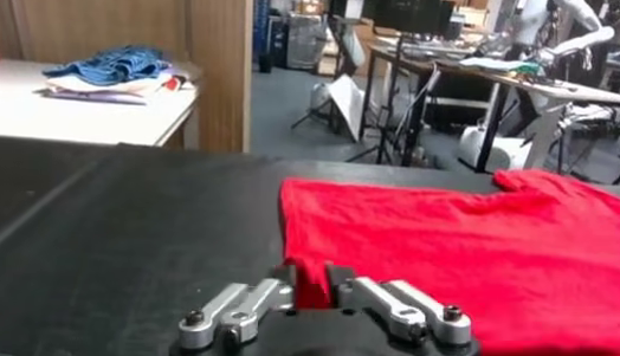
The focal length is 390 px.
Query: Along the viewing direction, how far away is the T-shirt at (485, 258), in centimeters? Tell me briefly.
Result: The range from the camera to the T-shirt at (485, 258) is 38.6cm.
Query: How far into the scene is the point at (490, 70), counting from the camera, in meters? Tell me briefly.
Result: The estimated depth of the point at (490, 70) from the camera is 1.787m.
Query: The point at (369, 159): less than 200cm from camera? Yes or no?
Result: no
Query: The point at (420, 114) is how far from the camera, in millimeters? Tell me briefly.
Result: In this image, the depth of the point at (420, 114) is roughly 2206mm.
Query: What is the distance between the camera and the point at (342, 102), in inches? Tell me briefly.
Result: The distance from the camera to the point at (342, 102) is 124.1in.
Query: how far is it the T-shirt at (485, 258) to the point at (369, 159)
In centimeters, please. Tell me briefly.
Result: From the T-shirt at (485, 258) to the point at (369, 159) it is 241.0cm.
